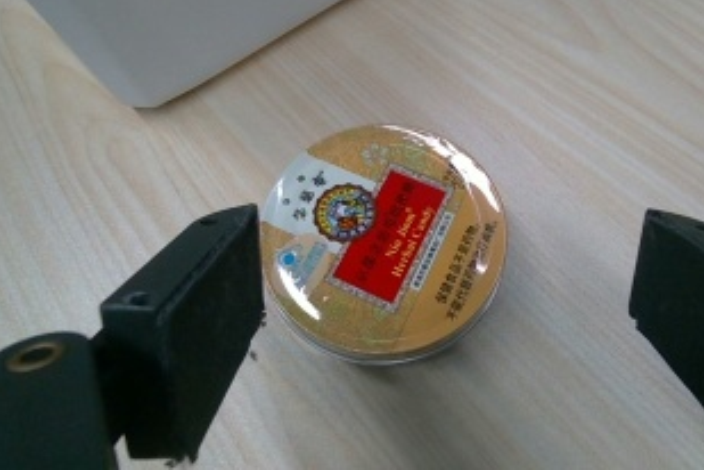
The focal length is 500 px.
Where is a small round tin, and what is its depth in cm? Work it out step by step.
Location: (386, 238)
Opposite edges: (383, 126), (383, 361)
Span in the image = 361 − 126 = 235 px
Real span ≈ 6.9 cm
Depth = focal length × real span ÷ span in the image = 500 × 6.9 ÷ 235 = 14.7 cm
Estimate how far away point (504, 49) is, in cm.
20.2
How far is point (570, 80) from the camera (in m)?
0.195
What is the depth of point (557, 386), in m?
0.142
